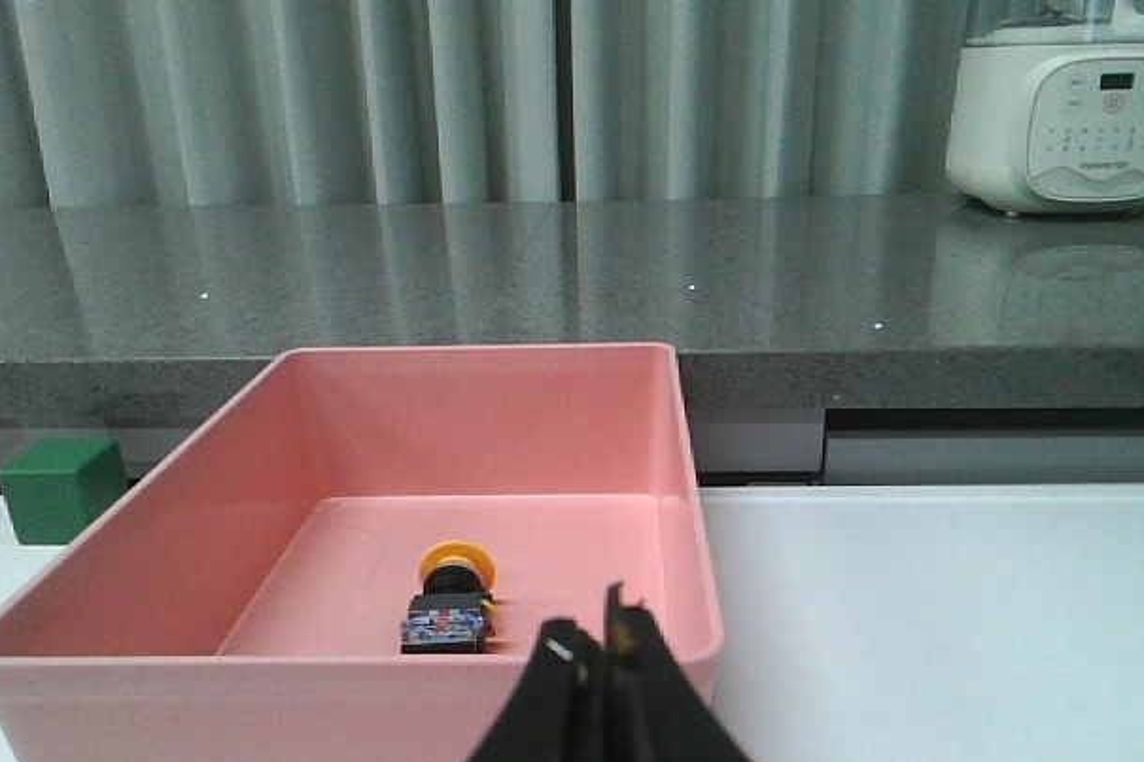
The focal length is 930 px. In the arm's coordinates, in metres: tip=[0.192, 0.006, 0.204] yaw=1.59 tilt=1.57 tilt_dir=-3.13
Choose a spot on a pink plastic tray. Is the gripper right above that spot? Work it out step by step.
Pink plastic tray: pixel (212, 708)
Where the gripper would land: below the image
Error right in the image ≈ -0.124 m
Error up in the image ≈ 0.142 m
Image right, in the arm's axes = (cos(yaw), sin(yaw)) = (cos(1.59), sin(1.59)) = (-0.019, 1.000)
Image up, in the arm's axes = (-sin(yaw), cos(yaw)) = (-1.000, -0.019)
Move = error right * image right + error up * image up = -0.124 * (-0.019, 1.000) + 0.142 * (-1.000, -0.019) = (-0.140, -0.127) m
Target = tip + move = (0.192, 0.006) + (-0.140, -0.127) = (0.052, -0.121) m
Length of the move = sqrt((-0.140)^2 + (-0.127)^2) = 0.189 m
Lined up (within 0.02 m)? 0.189 >= 0.02, so no
